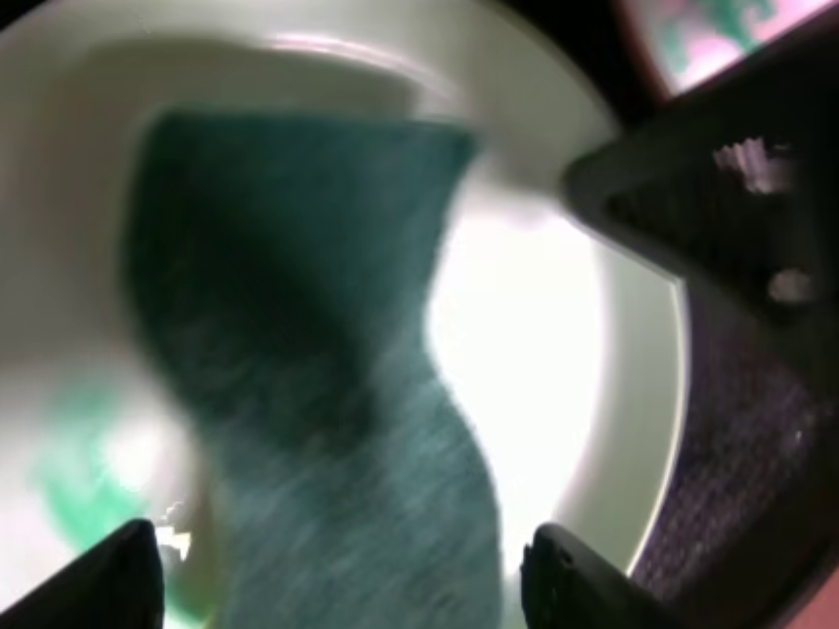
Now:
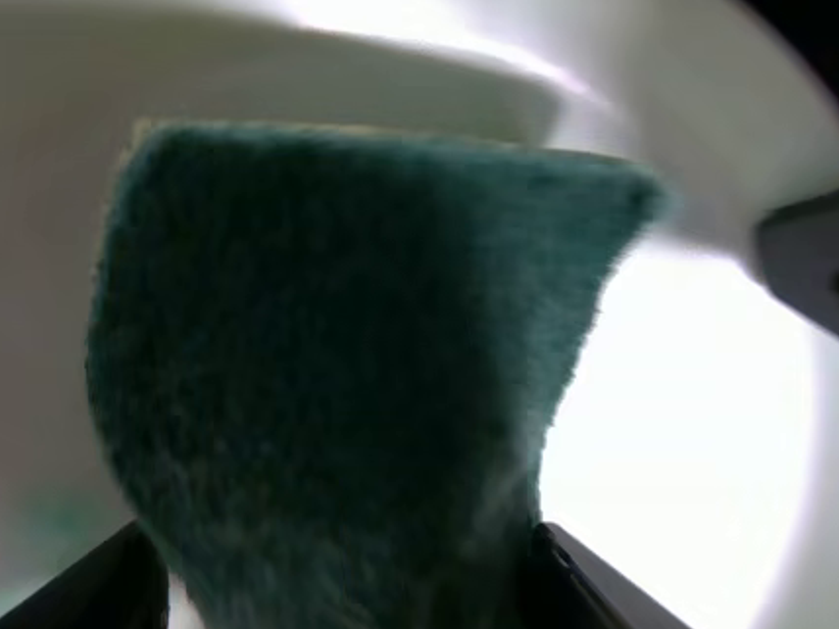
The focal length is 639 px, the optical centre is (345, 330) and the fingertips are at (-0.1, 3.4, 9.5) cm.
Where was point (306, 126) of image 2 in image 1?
[255, 107]
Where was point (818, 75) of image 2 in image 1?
[583, 72]
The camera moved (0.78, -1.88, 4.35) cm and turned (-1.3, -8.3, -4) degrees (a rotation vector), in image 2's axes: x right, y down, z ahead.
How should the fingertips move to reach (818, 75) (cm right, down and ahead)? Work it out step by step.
In image 1: (583, 72)
Lens distortion: small
Corrected for the turn = (583, 72) rotated by (1.3, 8.3, 4) degrees = (718, 58)
Disparity in x = 718 − 818 = -100 px
Pixels from centre = 718 − 345 = 373 px
Depth = (focal length × move right − pixels from centre × move ahead) / disparity = (639 × 0.78 − 373 × 4.35) / (-100) = (498.42 − 1622.55) / (-100) = -1124.13 / (-100) = 11.2 cm
Right of the camera = (x − centre x) × depth / focal length = (818 − 345) × 11.2 / 639 = 8.3 cm
Down from the camera = (y − centre y) × depth / focal length = (75 − 330) × 11.2 / 639 = -4.5 cm
From the fingertips = (right, down, depth) − fingertips = (8.3, -4.5, 11.2) − (-0.1, 3.4, 9.5) = (8.4, -7.9, 1.7) cm
Would the fingertips close on that exact spot? no
